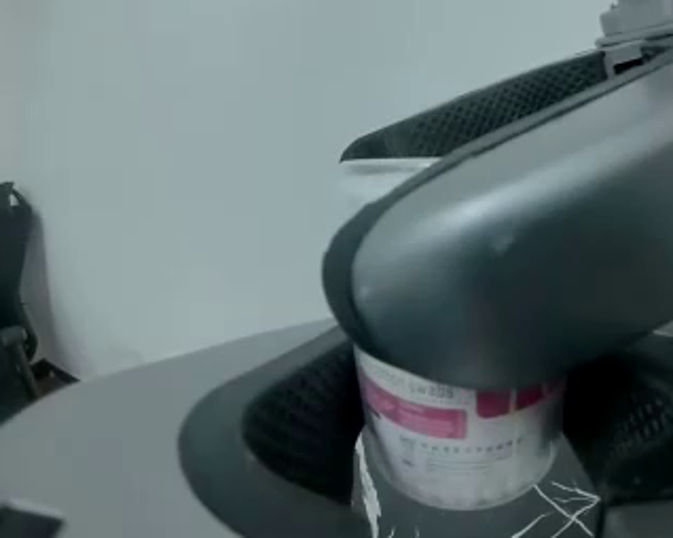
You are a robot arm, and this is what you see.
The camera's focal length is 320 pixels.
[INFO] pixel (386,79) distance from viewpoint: 28 inches
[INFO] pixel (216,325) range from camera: 45 inches
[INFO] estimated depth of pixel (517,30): 21 inches
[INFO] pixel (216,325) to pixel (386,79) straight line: 37 inches
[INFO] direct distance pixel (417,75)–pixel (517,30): 11 inches
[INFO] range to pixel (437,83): 26 inches
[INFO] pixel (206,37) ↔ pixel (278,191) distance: 22 inches
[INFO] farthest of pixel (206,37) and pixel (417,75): pixel (206,37)
